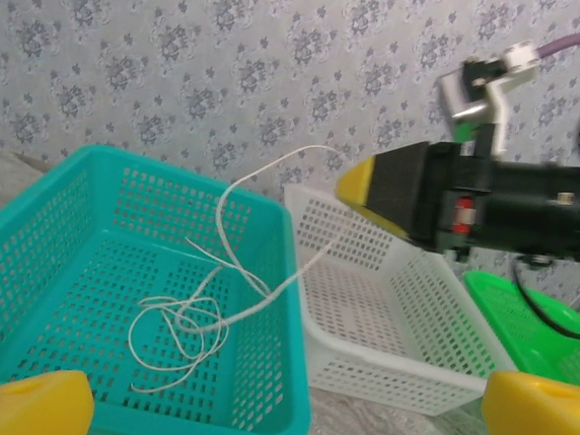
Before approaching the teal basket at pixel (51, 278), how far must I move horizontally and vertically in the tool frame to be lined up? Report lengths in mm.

236 to the left, 131 down

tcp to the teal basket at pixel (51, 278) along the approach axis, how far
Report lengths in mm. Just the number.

273

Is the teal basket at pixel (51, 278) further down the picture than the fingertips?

no

